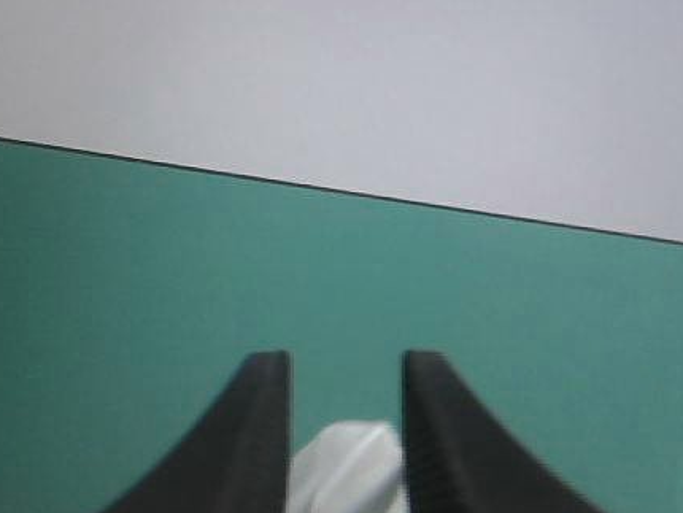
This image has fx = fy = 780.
Operator: Find the distance between the spot at pixel 212,420 and the camera.
Robot: about 0.097 m
Operator: What's the z-distance of the spot at pixel 262,310 from the camera?
Robot: about 0.324 m
Operator: Tell me the distance from the camera to the spot at pixel 572,354.
Robot: about 0.346 m
Operator: How far is the spot at pixel 324,378 from me, looking through this camera?
Robot: about 0.313 m
Operator: What's the camera's distance to the spot at pixel 367,374?
Robot: about 0.318 m
Operator: How far into the scene is the spot at pixel 262,231, counting from the camera?
Robot: about 0.346 m
Operator: Please tell me the depth of the spot at pixel 426,169 as seen from the camera.
Robot: about 0.384 m
